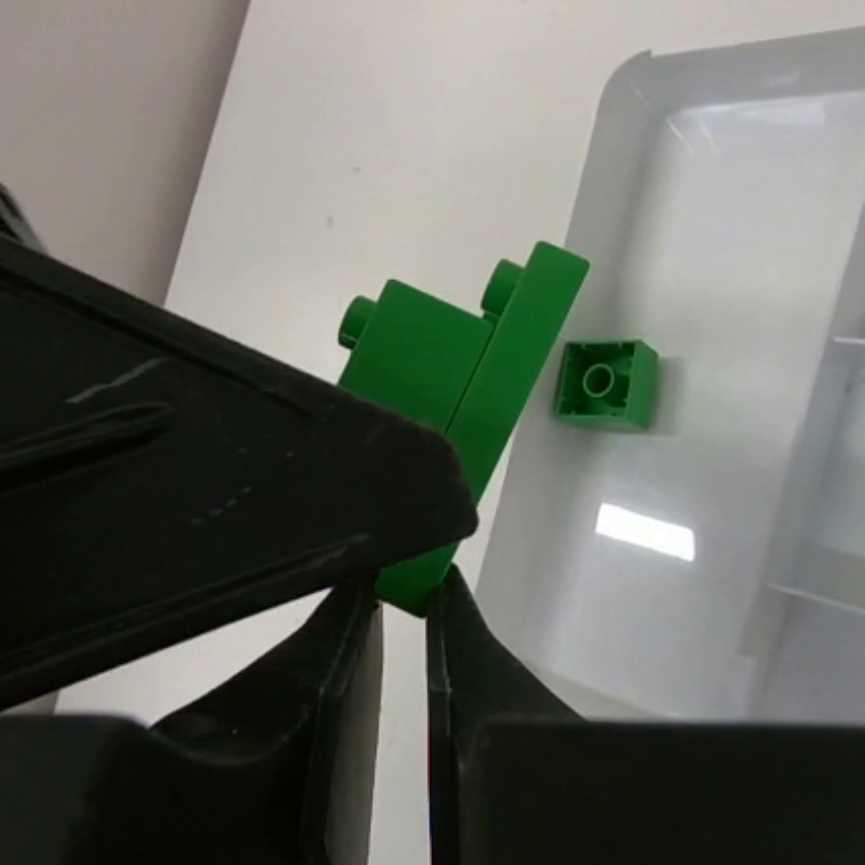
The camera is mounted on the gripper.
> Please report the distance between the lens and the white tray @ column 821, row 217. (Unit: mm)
about 288 millimeters
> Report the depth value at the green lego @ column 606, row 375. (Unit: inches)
about 12.5 inches
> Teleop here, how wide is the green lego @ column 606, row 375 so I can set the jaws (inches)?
about 1.5 inches
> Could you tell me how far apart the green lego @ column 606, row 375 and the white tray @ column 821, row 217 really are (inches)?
about 3.8 inches
